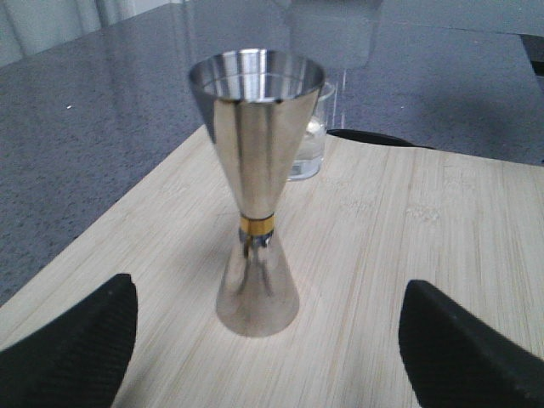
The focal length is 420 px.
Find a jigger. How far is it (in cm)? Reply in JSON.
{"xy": [250, 101], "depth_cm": 12.2}
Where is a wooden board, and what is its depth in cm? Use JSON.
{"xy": [388, 216], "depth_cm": 26.3}
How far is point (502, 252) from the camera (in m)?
0.237
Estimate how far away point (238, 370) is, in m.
0.178
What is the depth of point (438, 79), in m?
0.502
